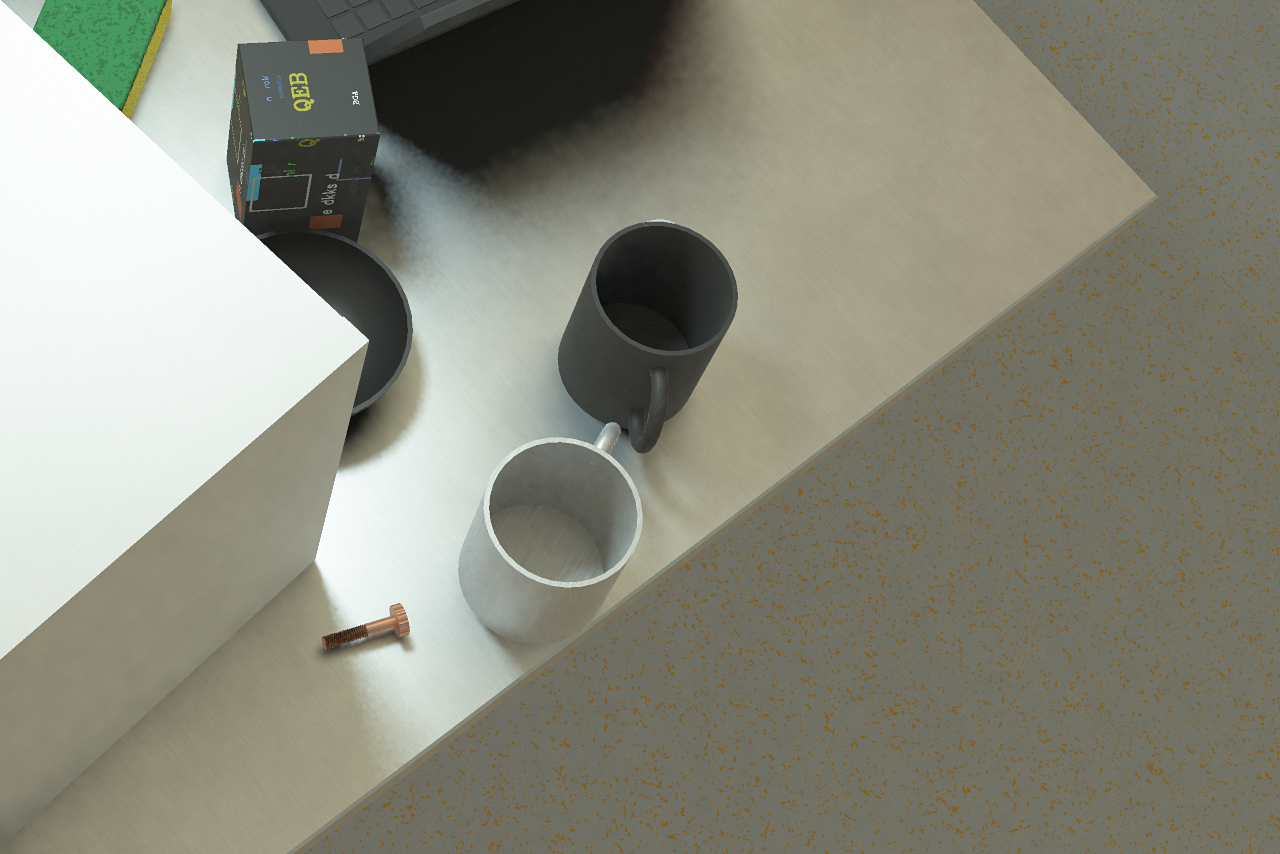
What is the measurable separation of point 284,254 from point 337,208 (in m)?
0.043

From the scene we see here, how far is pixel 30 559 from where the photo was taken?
95.8cm

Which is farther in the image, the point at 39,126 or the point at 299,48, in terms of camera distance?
the point at 299,48

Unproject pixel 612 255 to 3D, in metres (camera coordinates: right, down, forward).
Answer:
(-0.016, -0.103, 1.327)

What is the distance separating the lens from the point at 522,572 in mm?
1212

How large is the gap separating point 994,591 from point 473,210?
3.808 ft

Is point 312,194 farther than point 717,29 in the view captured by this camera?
No

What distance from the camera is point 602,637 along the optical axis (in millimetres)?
2292

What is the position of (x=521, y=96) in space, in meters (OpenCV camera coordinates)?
(-0.078, -0.217, 1.454)

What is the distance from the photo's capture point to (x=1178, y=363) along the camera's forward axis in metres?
2.588

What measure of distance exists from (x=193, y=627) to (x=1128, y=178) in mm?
734

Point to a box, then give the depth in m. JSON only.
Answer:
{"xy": [302, 136], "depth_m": 1.255}

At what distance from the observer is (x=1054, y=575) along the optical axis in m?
2.438

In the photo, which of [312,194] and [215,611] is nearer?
[215,611]

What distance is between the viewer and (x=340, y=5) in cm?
143.7

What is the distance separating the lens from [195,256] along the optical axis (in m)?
1.034

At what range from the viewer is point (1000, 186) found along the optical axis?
1.509 metres

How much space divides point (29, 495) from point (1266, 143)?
2.101 m

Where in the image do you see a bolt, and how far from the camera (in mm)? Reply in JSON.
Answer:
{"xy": [372, 628], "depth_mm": 1269}
